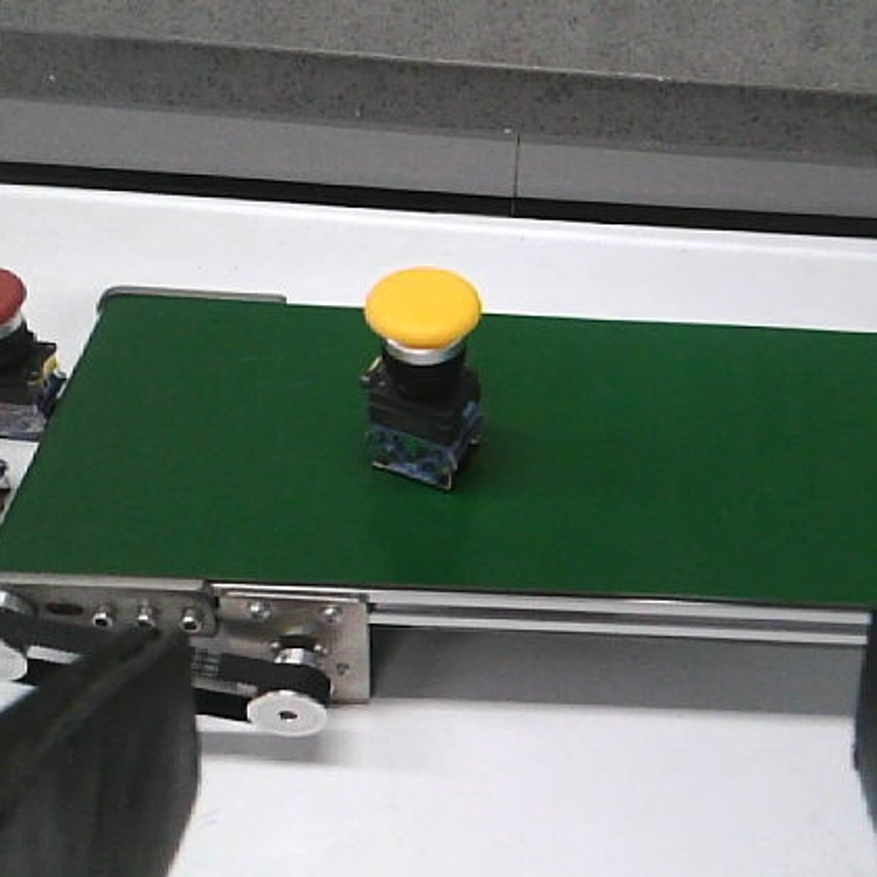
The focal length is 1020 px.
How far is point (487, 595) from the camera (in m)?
0.343
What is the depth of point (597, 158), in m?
0.590
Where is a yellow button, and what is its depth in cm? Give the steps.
Location: (424, 306)
Edge pixels: (366, 308), (481, 308)
Apparent size = 481 - 366 = 115 px
Real size ~ 3.6 cm
Distance from the camera = focal length * real size / apparent size = 1020 * 3.6 / 115 = 31.9 cm
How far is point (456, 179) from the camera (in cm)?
60.6
